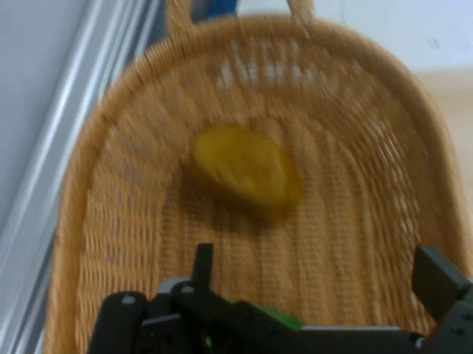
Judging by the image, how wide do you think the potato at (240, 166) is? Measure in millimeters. That'd be about 58 millimeters.
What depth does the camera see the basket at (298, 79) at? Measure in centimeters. Somewhere near 35.8 centimeters.
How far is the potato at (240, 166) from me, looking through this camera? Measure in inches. Approximately 12.2 inches.
